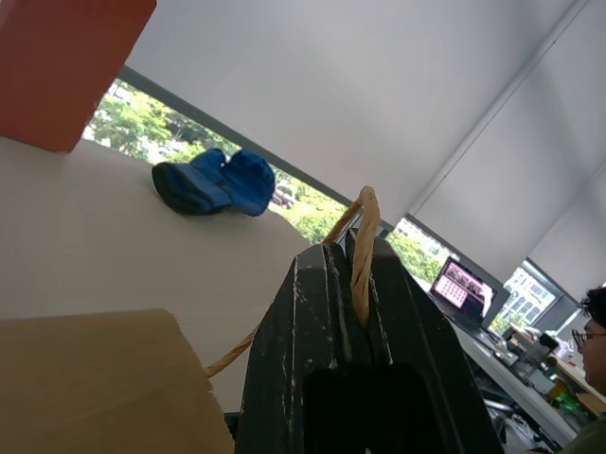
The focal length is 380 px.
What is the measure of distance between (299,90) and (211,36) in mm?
269

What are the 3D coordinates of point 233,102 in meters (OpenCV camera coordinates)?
(-0.167, -0.297, 0.892)

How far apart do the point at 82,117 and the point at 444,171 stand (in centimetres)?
140.9

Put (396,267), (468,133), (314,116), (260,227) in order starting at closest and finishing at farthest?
(396,267), (260,227), (314,116), (468,133)

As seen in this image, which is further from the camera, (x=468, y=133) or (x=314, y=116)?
(x=468, y=133)

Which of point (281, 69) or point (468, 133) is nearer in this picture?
point (281, 69)

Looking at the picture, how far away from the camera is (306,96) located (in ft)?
3.259

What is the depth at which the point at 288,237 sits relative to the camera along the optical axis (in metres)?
0.816

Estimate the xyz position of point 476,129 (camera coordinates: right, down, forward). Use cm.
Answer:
(70.1, -39.8, 151.6)

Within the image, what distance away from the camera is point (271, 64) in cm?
88.9

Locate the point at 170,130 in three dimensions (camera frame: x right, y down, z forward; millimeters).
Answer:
(-330, -240, 931)

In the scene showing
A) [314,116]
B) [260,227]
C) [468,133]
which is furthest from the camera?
[468,133]

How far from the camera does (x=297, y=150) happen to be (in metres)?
1.080

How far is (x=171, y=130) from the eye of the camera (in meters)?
0.933

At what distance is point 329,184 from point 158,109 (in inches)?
22.49

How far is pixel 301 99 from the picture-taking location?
0.994 meters

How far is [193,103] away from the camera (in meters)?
0.839

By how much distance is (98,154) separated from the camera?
55.2 cm

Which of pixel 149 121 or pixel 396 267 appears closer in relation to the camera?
pixel 396 267

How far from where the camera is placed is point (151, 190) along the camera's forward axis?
567 mm

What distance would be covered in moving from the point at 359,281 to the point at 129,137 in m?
0.961

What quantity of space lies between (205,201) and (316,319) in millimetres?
514

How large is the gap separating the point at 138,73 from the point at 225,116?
217 millimetres
